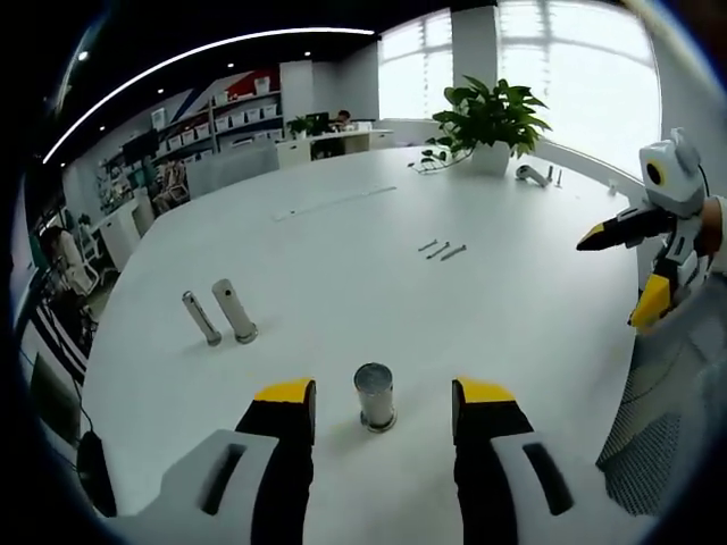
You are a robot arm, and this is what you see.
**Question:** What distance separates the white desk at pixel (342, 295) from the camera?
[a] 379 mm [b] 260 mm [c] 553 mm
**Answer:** b

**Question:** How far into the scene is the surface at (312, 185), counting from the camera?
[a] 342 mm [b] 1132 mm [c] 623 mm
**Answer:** c

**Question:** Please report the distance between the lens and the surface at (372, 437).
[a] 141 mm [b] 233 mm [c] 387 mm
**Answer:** a

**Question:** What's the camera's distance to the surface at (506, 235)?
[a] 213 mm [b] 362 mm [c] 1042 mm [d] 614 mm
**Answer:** b

